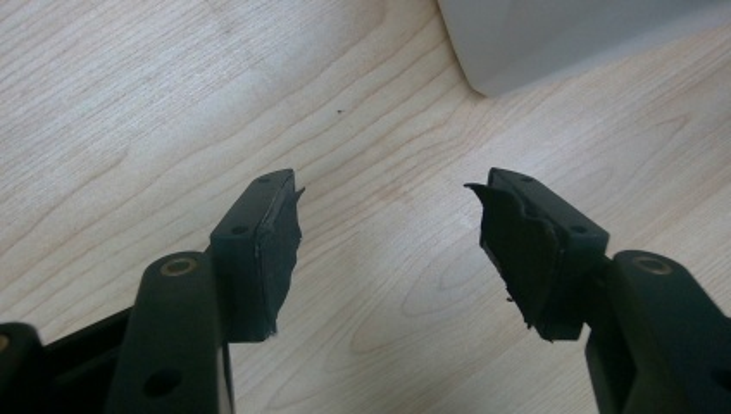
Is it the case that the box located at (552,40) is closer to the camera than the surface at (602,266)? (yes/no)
No.
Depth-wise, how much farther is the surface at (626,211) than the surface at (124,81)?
The gap is 3.5 cm.
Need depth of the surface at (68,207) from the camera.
Around 15.7 cm.
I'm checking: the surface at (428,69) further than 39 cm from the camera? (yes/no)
No.
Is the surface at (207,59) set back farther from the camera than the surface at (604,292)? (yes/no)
Yes.
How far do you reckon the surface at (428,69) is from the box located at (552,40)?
7.2 cm or so.
